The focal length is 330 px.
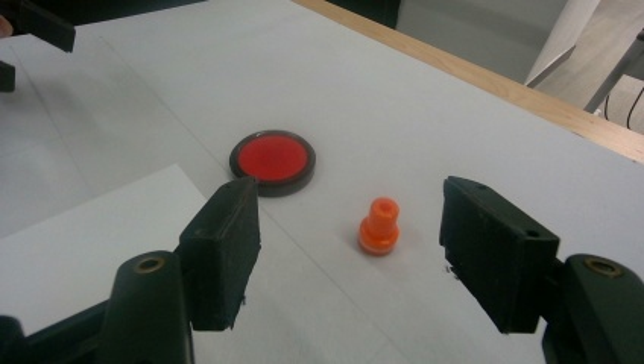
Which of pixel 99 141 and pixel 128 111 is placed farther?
pixel 128 111

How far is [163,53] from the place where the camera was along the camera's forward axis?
40.8 cm

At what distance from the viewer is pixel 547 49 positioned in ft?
4.902

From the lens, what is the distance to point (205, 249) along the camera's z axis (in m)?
0.068

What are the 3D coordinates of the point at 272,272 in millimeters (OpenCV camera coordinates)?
(-31, 58, 212)

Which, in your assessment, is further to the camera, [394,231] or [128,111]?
[128,111]

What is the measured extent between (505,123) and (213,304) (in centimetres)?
35.5

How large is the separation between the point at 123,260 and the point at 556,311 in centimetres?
22.9

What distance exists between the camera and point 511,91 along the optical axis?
42.6cm

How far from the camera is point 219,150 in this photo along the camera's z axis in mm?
289

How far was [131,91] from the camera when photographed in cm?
34.7

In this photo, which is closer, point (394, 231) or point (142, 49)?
point (394, 231)

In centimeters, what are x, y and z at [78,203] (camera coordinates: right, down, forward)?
(-17.9, 1.7, 24.1)

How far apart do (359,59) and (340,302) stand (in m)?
0.322

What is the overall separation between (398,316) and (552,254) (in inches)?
5.66

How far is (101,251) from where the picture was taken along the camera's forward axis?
0.706 feet

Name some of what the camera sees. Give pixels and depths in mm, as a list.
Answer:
- orange peg (378, 225): 205 mm

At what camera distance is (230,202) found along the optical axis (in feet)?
0.276
